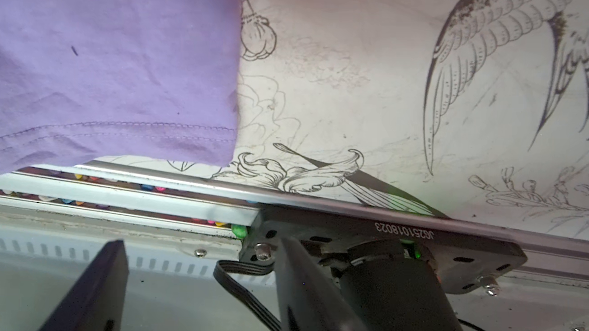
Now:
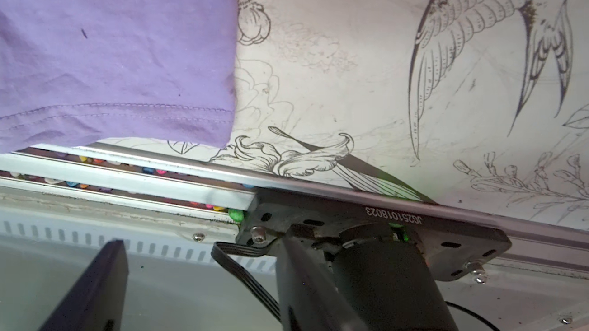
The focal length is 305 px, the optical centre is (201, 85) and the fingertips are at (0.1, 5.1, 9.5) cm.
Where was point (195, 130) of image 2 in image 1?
[195, 149]
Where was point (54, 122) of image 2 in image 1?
[45, 143]
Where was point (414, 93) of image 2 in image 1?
[430, 108]
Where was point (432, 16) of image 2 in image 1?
[453, 28]
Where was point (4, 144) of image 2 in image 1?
out of view
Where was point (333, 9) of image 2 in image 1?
[344, 23]
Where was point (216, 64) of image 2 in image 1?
[217, 82]
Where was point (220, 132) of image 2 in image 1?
[222, 152]
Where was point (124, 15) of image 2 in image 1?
[117, 31]
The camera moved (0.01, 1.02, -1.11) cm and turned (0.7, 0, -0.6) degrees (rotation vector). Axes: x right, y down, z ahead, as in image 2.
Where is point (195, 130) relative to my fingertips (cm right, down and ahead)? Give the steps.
In image 1: (195, 149)
Lens distortion: small
Corrected for the turn = (195, 149) rotated by (-0.7, 0, 0.6) degrees = (194, 153)
Parallax in y = 153 - 130 = 23 px
Pixels from centre = 153 - 85 = 68 px
Depth = (focal length * move down - pixels from centre * move ahead) / parallax = (305 * 1.02 - 68 * (-1.11)) / 23 = (311.1 - (-75.48)) / 23 = 386.58 / 23 = 16.8 cm
Right of the camera ~ -0.3 cm
Down from the camera ~ 2.3 cm
Offset = (right, down, depth) - fingertips = (-0.3, 2.3, 16.8) - (0.1, 5.1, 9.5) = (-0.4, -2.8, 7.3) cm
Would closing now pinch that exact spot? no
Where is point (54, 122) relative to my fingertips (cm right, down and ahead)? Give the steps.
In image 1: (45, 143)
Lens distortion: small
Corrected for the turn = (45, 143) rotated by (-0.7, 0, 0.6) degrees = (44, 145)
Parallax in y = 145 - 122 = 23 px
Pixels from centre = 145 - 85 = 60 px
Depth = (focal length * move down - pixels from centre * move ahead) / parallax = (305 * 1.02 - 60 * (-1.11)) / 23 = (311.1 - (-66.6)) / 23 = 377.7 / 23 = 16.4 cm
Right of the camera ~ -7.9 cm
Down from the camera ~ 1.8 cm
Offset = (right, down, depth) - fingertips = (-7.9, 1.8, 16.4) - (0.1, 5.1, 9.5) = (-8.0, -3.3, 6.9) cm
Would closing now pinch that exact spot? no
